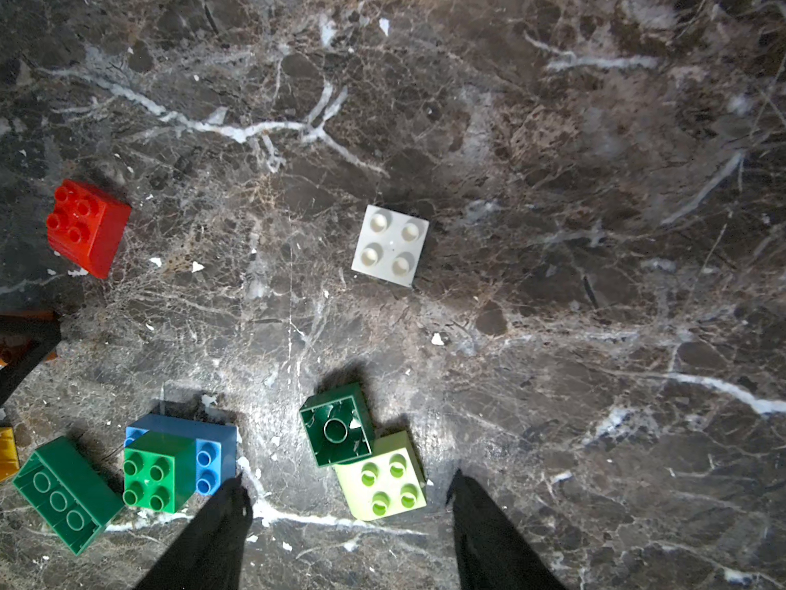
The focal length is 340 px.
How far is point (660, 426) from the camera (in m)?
0.176
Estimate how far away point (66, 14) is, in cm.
21.1
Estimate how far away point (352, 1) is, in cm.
18.2
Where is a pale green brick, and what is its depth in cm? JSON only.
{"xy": [381, 478], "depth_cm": 18.5}
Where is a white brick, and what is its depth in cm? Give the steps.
Pixel: (389, 244)
Endpoints: (358, 237), (420, 254)
Size in the image = sqrt((420 - 358)^2 + (254 - 237)^2) = 64 px
Actual size ≈ 3.2 cm
Distance from the camera = focal length * actual size / size in the image = 340 * 3.2 / 64 = 17.0 cm
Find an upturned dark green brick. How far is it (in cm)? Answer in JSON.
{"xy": [338, 424], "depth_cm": 19.0}
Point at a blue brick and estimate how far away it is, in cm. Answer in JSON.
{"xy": [212, 448], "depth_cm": 20.2}
